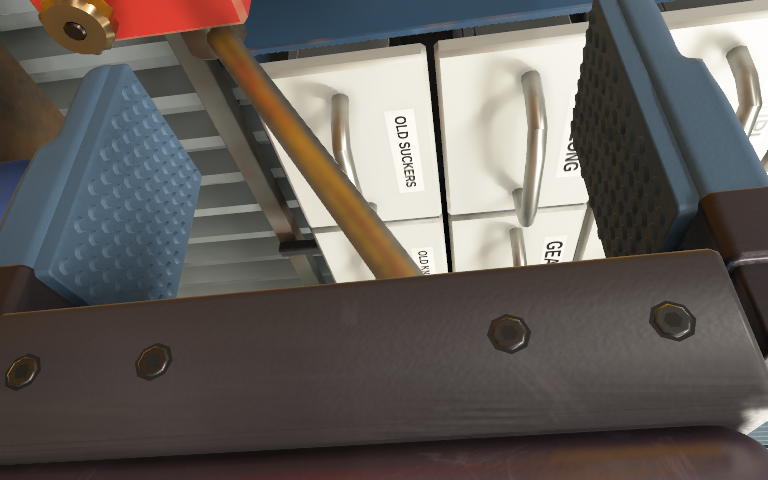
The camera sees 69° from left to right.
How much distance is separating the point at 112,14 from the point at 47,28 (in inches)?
1.00

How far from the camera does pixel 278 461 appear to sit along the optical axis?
61mm

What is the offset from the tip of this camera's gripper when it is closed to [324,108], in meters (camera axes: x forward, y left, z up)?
(0.246, 0.036, 0.056)

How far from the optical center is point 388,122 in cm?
38.4

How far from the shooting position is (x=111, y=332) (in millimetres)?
72

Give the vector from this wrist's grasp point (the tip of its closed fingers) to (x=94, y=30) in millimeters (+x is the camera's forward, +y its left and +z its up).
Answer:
(94, 111, 51)

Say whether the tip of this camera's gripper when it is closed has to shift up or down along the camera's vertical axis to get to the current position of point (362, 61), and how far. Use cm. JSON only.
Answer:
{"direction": "up", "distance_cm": 7.8}

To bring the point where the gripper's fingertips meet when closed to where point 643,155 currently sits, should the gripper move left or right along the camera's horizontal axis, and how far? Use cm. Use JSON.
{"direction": "right", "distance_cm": 4.5}

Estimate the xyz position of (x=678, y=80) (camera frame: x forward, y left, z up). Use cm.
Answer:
(8.9, -4.7, 2.6)

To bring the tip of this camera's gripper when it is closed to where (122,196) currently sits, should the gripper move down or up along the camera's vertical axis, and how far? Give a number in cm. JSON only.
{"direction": "down", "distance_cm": 2.4}

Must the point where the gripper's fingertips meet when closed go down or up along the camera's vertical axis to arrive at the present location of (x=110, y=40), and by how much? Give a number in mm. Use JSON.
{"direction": "up", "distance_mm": 49}

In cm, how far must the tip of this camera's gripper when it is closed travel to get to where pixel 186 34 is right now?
18.3

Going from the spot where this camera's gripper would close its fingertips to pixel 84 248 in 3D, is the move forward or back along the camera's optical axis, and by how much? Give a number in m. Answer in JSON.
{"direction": "back", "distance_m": 0.031}

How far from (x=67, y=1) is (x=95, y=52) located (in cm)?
2.3

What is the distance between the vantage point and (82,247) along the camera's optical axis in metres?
0.096

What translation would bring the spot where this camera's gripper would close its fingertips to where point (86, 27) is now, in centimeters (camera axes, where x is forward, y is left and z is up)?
(9.3, 11.4, 5.2)

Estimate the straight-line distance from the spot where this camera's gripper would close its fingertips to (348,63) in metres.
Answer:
0.232

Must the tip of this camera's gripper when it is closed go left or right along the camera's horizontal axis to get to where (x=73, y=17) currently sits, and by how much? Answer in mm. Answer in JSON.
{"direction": "left", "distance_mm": 117}

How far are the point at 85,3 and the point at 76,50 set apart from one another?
23mm

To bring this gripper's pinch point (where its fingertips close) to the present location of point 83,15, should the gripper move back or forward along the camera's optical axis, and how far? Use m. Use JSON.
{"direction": "forward", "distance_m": 0.088}
